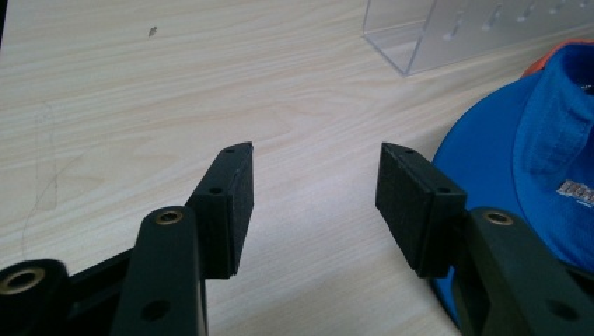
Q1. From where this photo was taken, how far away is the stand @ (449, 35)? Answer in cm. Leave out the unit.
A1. 22.0

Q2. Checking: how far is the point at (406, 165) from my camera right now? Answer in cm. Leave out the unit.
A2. 9.2

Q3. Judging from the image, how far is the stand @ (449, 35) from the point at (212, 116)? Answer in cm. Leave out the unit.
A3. 18.0

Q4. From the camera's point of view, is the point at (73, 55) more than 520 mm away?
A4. no

